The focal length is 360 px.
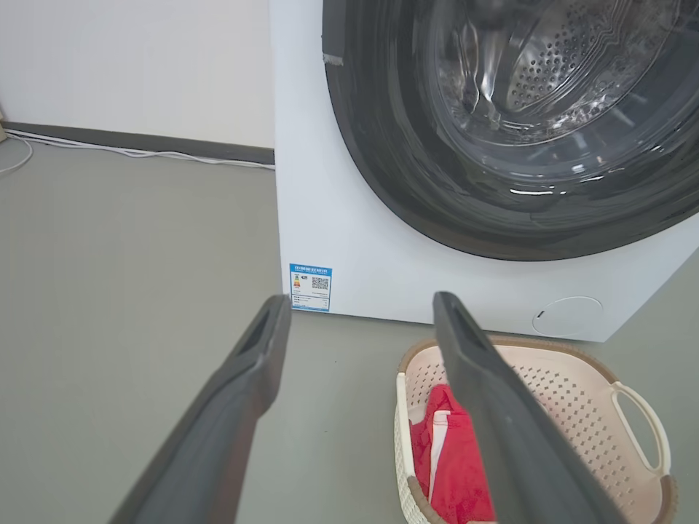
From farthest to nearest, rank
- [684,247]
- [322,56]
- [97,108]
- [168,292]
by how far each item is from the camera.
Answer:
1. [97,108]
2. [168,292]
3. [684,247]
4. [322,56]

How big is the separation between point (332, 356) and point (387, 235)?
0.761ft

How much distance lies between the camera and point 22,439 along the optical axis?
49.0cm

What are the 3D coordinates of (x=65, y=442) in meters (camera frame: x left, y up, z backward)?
(0.385, -0.245, -0.491)

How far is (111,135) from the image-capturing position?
104.3 cm

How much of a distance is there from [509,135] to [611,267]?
273 mm

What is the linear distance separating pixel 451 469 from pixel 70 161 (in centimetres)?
117.9

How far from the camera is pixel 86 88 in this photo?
0.949 meters

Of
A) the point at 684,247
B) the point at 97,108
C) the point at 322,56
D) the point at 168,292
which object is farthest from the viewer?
the point at 97,108

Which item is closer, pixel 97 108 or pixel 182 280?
pixel 182 280

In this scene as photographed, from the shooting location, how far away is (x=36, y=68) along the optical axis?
909 millimetres

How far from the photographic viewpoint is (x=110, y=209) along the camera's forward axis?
2.800 ft

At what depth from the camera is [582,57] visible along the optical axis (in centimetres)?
36.3

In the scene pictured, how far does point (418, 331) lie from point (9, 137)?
51.02 inches

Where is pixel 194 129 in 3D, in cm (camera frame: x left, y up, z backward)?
(44.4, 37.7, -102.3)

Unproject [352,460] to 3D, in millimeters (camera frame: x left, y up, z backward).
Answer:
(-3, -270, -492)

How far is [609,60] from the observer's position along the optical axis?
360 millimetres

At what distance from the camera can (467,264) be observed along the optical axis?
53.2 centimetres

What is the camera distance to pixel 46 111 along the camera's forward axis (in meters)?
0.996

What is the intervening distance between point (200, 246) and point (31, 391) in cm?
36.6

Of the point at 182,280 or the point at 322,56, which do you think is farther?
the point at 182,280

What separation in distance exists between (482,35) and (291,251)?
36.8cm
